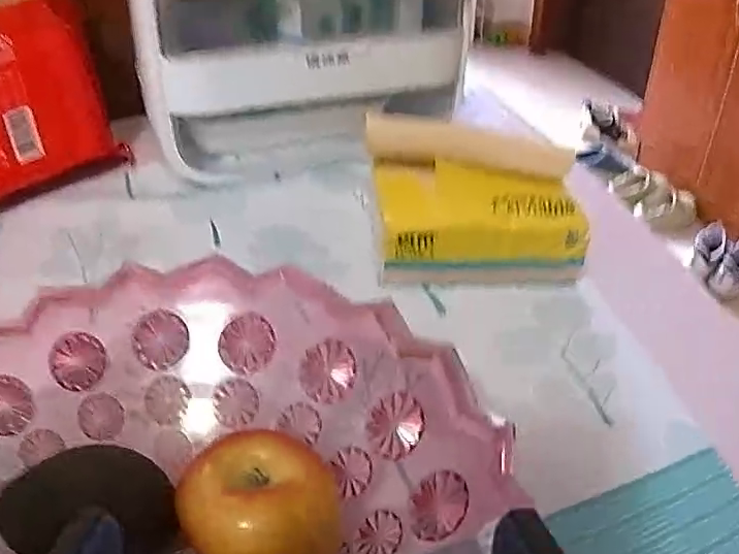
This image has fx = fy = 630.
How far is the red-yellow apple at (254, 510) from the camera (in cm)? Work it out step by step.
True size ≈ 6.5 cm
Edge pixels: (174, 510), (342, 510)
Size in pixels = 342 - 174 = 168 px
Distance = focal length · true size / size in pixels = 630 · 6.5 / 168 = 24.4 cm
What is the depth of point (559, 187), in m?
0.385
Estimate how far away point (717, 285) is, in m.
1.478
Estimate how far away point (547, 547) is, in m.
0.098
